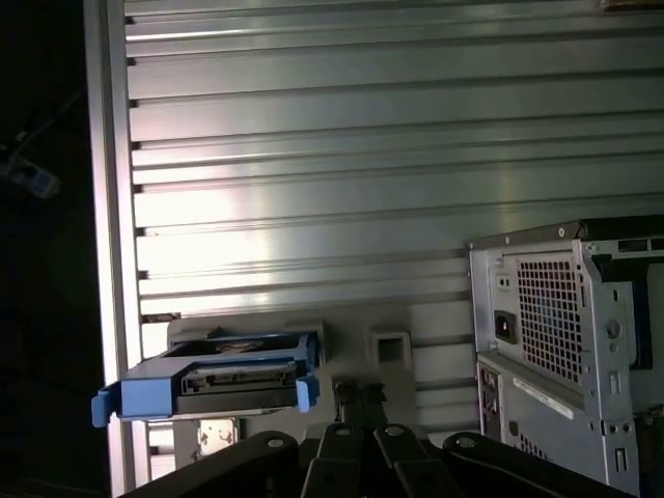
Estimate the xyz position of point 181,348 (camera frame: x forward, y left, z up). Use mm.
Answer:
(307, 113, -71)

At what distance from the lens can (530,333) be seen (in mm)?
295

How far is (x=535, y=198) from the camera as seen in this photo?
15.05 inches

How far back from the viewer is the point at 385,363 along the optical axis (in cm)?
35.3

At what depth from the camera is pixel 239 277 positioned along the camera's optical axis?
374 mm

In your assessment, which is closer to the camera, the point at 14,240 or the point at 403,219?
the point at 403,219

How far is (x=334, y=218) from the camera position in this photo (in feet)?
1.24

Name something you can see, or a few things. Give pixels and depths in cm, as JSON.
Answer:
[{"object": "disk", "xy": [237, 381], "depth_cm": 22.0}]

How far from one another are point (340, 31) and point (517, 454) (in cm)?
38.6

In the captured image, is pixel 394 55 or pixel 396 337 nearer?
pixel 396 337

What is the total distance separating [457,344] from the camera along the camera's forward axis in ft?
1.24

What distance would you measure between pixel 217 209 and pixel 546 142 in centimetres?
31.4

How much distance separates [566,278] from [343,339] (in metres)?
0.19

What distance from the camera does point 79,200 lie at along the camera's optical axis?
118.2 centimetres

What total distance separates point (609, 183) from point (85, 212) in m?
1.26

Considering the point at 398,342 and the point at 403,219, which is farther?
the point at 403,219

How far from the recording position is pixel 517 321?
1.038 ft

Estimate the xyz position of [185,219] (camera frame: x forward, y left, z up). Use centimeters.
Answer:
(37.5, 13.4, 3.2)
